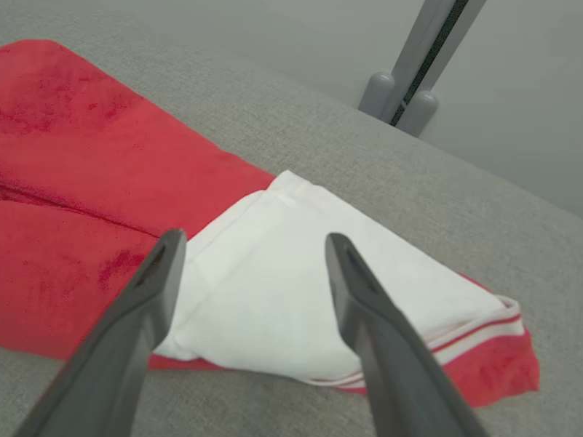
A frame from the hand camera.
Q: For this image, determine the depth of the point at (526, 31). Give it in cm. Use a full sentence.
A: The camera sees the point at (526, 31) at a depth of 44.0 cm.
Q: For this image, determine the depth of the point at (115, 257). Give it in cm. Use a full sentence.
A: The camera sees the point at (115, 257) at a depth of 16.0 cm.
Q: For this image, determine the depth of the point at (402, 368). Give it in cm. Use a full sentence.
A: The camera sees the point at (402, 368) at a depth of 6.8 cm.
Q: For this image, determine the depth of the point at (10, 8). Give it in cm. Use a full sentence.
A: The camera sees the point at (10, 8) at a depth of 32.3 cm.
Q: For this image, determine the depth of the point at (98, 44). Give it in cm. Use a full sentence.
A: The camera sees the point at (98, 44) at a depth of 30.8 cm.
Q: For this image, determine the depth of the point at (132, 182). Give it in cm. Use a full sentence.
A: The camera sees the point at (132, 182) at a depth of 18.0 cm.
